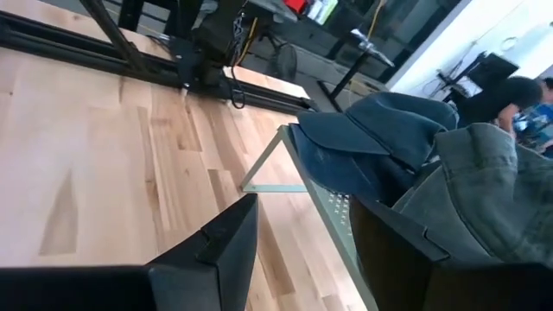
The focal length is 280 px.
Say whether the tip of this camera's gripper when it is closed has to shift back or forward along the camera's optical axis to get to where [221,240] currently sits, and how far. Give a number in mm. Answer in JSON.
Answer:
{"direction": "back", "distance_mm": 42}

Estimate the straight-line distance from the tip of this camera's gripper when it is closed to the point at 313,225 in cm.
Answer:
45.0

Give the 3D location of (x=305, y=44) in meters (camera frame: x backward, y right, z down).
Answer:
(-4.093, 0.355, -1.620)

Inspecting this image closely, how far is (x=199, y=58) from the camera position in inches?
25.13

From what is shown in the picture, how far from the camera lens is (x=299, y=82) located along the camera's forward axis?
131.97 inches

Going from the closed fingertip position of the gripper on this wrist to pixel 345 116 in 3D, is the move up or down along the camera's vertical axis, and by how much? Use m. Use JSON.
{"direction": "up", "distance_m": 0.074}

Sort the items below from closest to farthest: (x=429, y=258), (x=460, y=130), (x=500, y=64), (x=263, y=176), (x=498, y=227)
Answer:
(x=429, y=258), (x=498, y=227), (x=460, y=130), (x=263, y=176), (x=500, y=64)

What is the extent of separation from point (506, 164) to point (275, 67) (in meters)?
2.09

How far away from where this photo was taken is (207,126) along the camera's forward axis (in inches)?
22.47

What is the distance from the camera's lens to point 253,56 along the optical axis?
306.9 centimetres

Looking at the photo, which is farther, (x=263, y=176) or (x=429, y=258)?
(x=263, y=176)

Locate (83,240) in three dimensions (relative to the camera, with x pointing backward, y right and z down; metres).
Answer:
(-0.314, -0.224, 0.096)

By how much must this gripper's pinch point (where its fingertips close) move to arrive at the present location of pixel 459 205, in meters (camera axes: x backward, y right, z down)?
(-0.174, 0.170, 0.032)

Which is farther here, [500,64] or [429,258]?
[500,64]

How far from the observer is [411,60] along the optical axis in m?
3.90

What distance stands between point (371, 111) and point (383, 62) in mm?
2845

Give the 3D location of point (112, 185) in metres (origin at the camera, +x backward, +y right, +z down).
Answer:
(-0.378, -0.229, 0.041)

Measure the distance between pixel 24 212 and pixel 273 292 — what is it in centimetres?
31.5

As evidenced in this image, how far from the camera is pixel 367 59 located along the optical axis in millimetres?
3340

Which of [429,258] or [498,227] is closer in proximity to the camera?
[429,258]

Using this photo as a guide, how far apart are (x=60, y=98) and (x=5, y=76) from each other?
2.71 inches

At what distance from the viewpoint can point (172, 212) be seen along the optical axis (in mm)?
400

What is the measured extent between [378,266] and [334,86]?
3.92 metres

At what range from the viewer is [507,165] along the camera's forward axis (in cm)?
28.8

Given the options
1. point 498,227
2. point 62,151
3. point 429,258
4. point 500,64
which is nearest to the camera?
point 429,258

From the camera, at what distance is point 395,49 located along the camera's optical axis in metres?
4.06

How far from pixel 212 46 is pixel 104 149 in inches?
11.07
